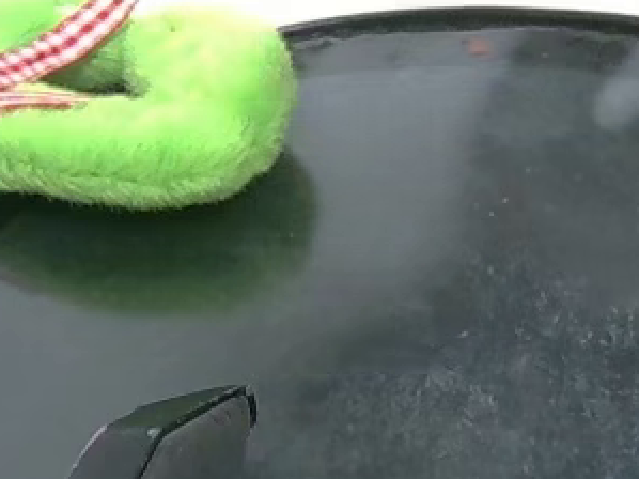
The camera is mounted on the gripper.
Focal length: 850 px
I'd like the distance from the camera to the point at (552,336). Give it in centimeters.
12
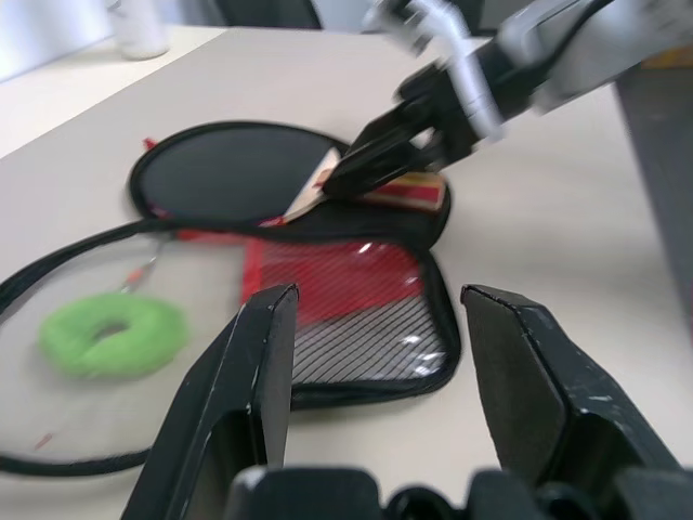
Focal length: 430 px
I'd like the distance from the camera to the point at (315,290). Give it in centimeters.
26
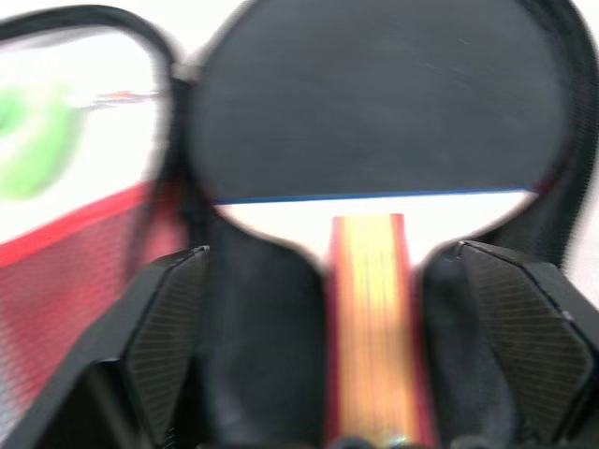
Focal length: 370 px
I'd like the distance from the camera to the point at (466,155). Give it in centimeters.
15
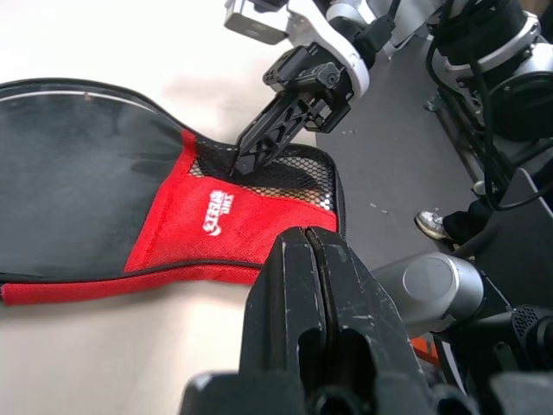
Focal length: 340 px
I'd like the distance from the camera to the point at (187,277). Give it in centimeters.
19
